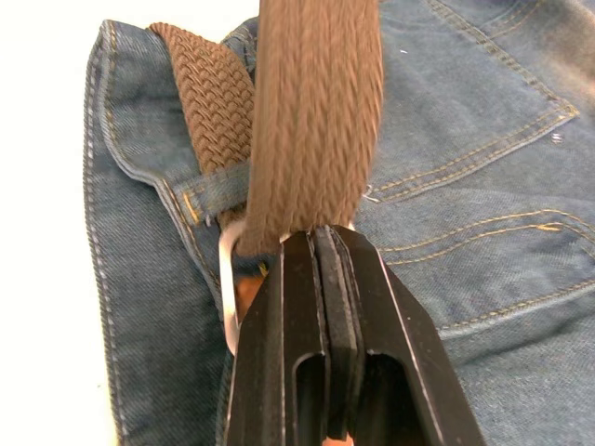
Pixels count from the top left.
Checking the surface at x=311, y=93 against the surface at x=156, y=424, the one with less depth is the surface at x=311, y=93.
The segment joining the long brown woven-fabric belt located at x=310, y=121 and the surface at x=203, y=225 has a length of 2.7 inches.
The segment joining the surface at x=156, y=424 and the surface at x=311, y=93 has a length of 4.0 inches.
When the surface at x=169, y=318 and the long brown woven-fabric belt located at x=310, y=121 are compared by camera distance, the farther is the surface at x=169, y=318.
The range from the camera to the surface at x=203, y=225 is 5.2 inches.
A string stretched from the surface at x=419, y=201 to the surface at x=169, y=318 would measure 4.3 inches.
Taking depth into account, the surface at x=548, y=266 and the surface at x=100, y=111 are 7.6 inches apart.
